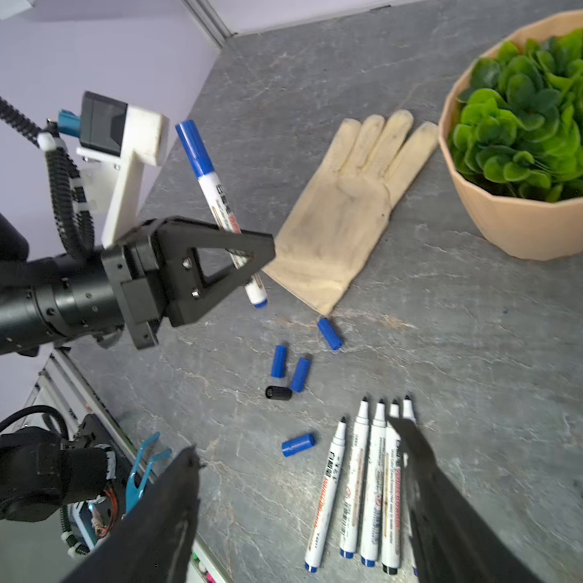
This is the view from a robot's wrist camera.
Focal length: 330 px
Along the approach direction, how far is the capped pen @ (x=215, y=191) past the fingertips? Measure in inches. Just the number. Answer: 6.8
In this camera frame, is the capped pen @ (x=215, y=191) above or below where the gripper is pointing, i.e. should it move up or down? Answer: up
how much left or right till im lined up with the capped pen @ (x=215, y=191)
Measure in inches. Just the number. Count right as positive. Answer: -2.3
